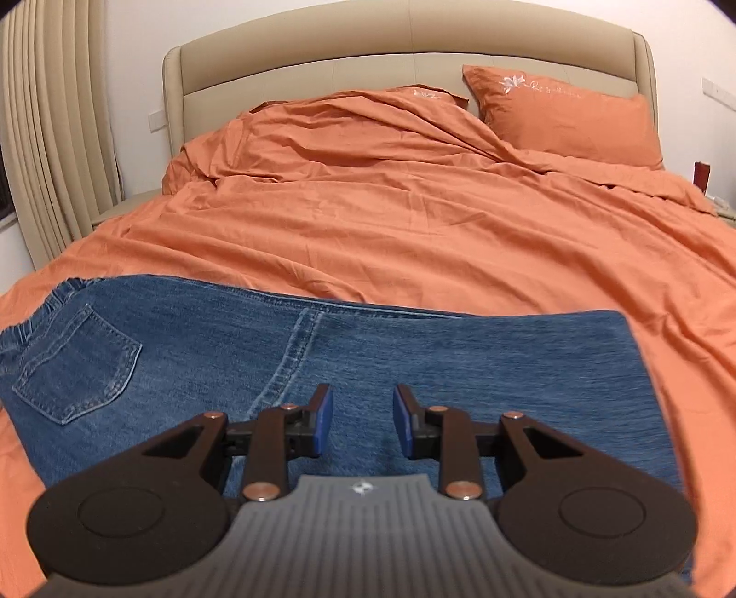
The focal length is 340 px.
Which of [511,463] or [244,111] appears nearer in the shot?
[511,463]

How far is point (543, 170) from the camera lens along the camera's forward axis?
637mm

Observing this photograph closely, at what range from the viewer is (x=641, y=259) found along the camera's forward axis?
326mm

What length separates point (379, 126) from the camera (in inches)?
28.85

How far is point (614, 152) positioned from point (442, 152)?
0.53 m

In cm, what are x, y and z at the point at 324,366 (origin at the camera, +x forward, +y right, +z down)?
(23.9, -2.7, 4.1)

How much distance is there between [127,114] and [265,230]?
1.45m

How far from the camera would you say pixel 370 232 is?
407mm

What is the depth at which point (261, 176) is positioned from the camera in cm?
71.6

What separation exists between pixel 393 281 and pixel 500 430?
0.809 ft

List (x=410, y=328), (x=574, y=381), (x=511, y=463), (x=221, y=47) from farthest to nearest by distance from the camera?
(x=221, y=47), (x=410, y=328), (x=574, y=381), (x=511, y=463)

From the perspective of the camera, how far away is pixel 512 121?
77.5cm

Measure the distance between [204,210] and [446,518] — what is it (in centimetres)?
65.5

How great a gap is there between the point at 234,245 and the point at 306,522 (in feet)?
1.31

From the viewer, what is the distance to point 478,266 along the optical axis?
32.6 cm

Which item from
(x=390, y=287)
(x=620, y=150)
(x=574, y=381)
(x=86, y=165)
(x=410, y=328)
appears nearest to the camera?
(x=574, y=381)

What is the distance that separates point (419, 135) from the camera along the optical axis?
717 millimetres

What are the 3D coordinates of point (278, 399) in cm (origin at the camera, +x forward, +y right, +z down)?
(21.7, -5.6, 6.0)

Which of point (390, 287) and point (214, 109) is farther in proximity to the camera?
point (214, 109)

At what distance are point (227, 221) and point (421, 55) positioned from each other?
88.0 centimetres

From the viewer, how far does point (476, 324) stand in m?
0.25

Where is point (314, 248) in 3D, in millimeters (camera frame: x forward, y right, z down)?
(390, -57, -69)

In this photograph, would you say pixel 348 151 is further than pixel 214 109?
No
